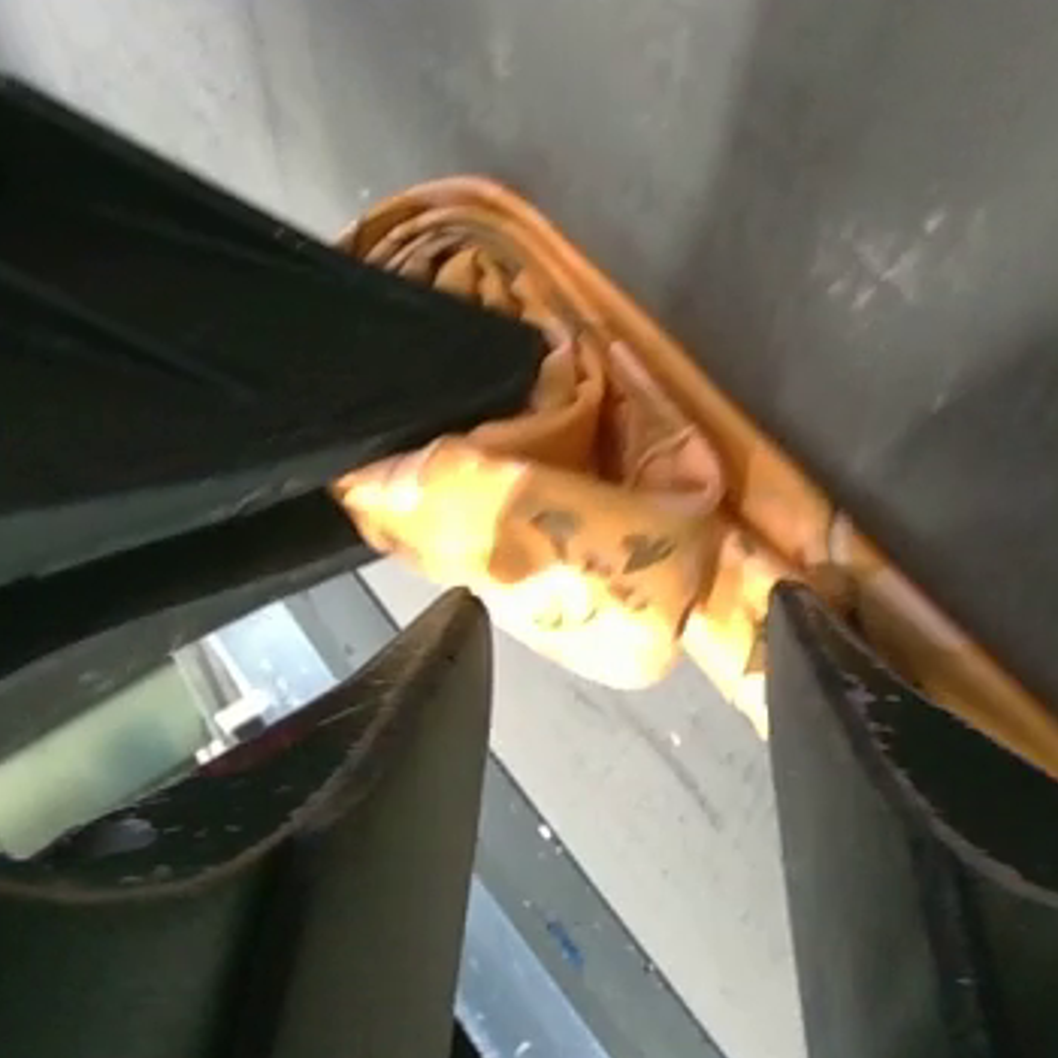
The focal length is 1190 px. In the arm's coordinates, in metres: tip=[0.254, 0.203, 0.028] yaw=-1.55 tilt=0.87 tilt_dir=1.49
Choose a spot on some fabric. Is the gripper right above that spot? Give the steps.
Fabric: pixel (621, 521)
Going straight down, the gripper lands at: (628, 608)
Offset right in the image ≈ -0.002 m
Offset up in the image ≈ 0.015 m
Image right, in the arm's axes = (cos(yaw), sin(yaw)) = (cos(-1.55), sin(-1.55)) = (0.021, -1.000)
Image up, in the arm's axes = (-sin(yaw), cos(yaw)) = (1.000, 0.021)
Move = offset right · image right + offset up · image up = -0.002 · (0.021, -1.000) + 0.015 · (1.000, 0.021) = (0.015, 0.002) m
Goal = tip + move = (0.254, 0.203) + (0.015, 0.002) = (0.269, 0.205) m
Distance to move = √(0.015² + 0.002²) = 0.015 m
Lined up (within 0.02 m)? 0.015 < 0.02, so yes
